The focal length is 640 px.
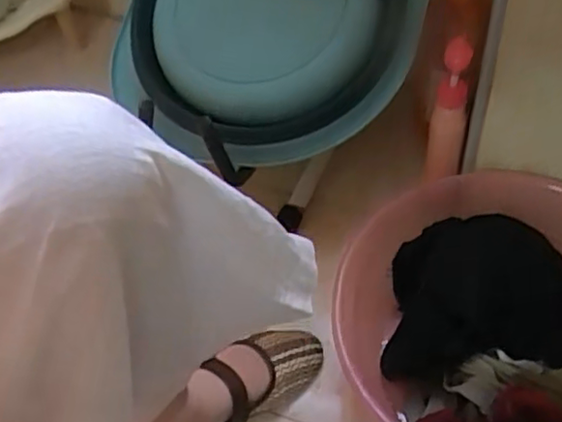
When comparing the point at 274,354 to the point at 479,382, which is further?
the point at 274,354

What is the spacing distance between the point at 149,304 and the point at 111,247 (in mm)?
68

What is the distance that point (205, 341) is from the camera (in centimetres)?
49.5

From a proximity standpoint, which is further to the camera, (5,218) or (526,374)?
(526,374)

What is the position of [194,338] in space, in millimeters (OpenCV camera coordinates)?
(-63, 93, 475)

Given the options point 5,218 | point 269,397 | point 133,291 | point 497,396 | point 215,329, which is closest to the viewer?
point 5,218

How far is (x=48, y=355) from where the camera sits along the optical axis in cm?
34.4

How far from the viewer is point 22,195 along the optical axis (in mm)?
294

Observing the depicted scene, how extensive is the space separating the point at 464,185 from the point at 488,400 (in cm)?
23.7

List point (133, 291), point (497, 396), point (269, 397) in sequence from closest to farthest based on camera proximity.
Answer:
point (133, 291) < point (497, 396) < point (269, 397)

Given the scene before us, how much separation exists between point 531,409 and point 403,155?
1.375ft

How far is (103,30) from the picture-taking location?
117.2 centimetres

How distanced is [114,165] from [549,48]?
491mm

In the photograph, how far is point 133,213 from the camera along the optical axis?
32.2 cm

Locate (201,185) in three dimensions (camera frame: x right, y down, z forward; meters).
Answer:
(-0.044, -0.014, 0.363)

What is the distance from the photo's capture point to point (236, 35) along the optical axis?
758 millimetres

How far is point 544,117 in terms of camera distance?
2.240ft

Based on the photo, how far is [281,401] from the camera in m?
0.704

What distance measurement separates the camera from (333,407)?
71.7cm

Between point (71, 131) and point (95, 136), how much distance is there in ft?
0.038

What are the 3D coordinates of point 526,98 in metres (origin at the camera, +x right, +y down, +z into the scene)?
(0.266, -0.122, 0.682)

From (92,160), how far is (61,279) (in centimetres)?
6.0

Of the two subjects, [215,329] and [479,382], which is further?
[479,382]
